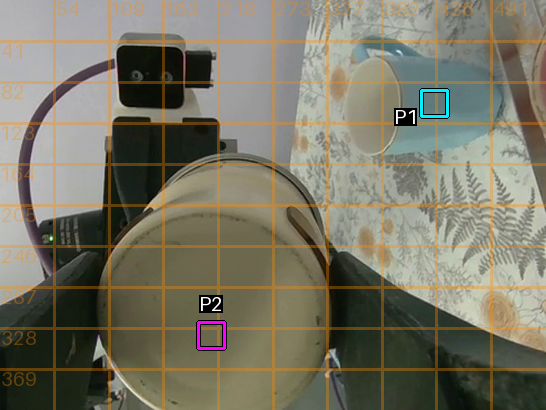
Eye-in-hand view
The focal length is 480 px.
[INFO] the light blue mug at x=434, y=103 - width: 0.077 m
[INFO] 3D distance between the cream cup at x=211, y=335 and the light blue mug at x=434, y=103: 0.319 m
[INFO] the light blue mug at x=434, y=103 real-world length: 0.126 m
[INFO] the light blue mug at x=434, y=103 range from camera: 0.374 m
